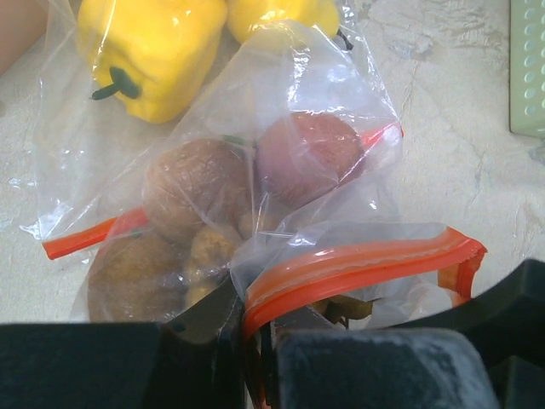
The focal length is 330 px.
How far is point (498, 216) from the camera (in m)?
0.30
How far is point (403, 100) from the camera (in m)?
0.28
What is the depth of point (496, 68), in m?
0.31
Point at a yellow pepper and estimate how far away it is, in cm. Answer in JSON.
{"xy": [150, 51], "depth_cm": 17.7}
